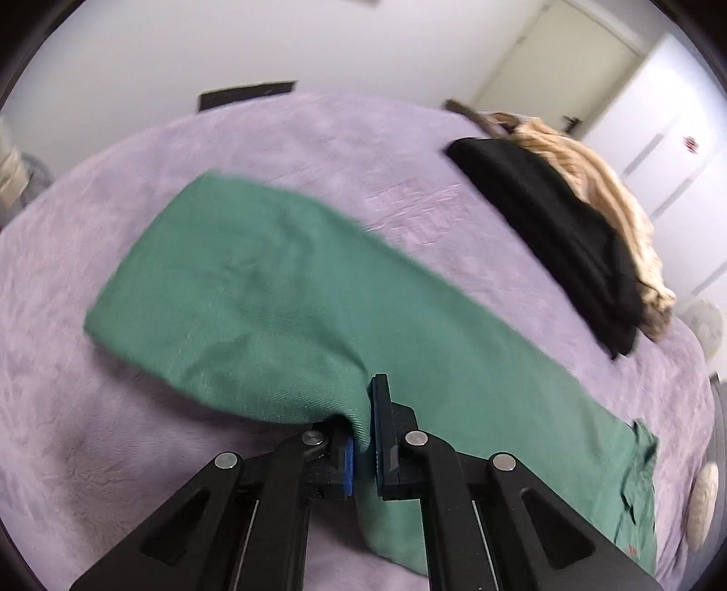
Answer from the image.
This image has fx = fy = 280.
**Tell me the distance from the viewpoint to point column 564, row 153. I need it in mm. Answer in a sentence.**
The range from the camera to point column 564, row 153 is 428 mm.

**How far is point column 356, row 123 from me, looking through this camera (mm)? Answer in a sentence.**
In this image, the depth of point column 356, row 123 is roughly 246 mm.

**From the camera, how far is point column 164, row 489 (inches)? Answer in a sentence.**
Point column 164, row 489 is at a depth of 2.8 in.

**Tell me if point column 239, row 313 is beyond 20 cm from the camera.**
no

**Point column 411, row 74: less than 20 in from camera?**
no

